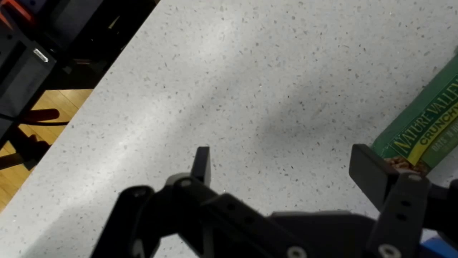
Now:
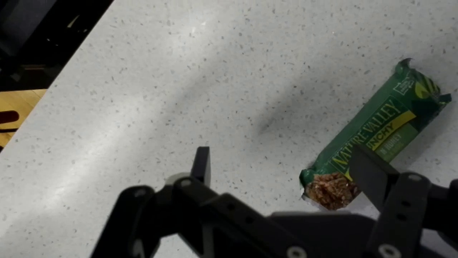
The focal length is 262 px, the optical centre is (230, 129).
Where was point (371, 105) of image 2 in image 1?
[433, 86]
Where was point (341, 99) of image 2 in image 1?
[399, 82]
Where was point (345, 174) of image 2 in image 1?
[407, 158]
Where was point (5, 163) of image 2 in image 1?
[60, 149]
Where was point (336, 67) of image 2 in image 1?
[393, 49]
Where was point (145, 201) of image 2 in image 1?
on the gripper
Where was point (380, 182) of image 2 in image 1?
on the gripper
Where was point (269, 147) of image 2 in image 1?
[321, 133]
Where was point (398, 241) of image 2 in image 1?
on the gripper
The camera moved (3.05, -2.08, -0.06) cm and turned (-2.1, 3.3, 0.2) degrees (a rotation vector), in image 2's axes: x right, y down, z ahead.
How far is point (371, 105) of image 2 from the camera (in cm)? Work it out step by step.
Same point in image 1: (433, 86)
Lens distortion: small
With the camera's turn undone = (433, 86) rotated by (2.1, -3.3, -0.2) degrees = (411, 77)
Disparity in x = 411 - 371 = 40 px
Pixels from centre = 411 - 230 = 181 px
Depth = (focal length · move right - pixels from centre · move ahead) / disparity = (262 · 3.05 - 181 · (-0.06)) / 40 = (799.1 - (-10.86)) / 40 = 809.96 / 40 = 20.2 cm
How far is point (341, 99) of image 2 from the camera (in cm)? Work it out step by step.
Same point in image 1: (399, 82)
Lens distortion: small
With the camera's turn undone = (399, 82) rotated by (2.1, -3.3, -0.2) degrees = (379, 73)
Disparity in x = 379 - 341 = 38 px
Pixels from centre = 379 - 230 = 149 px
Depth = (focal length · move right - pixels from centre · move ahead) / disparity = (262 · 3.05 - 149 · (-0.06)) / 38 = (799.1 - (-8.94)) / 38 = 808.04 / 38 = 21.3 cm
